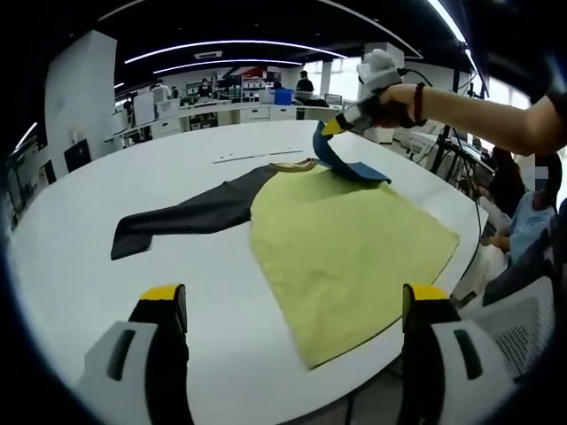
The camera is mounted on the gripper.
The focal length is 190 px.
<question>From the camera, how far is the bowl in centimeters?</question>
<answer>No bowl in this image</answer>
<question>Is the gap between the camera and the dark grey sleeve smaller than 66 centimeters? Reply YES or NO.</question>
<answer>YES</answer>
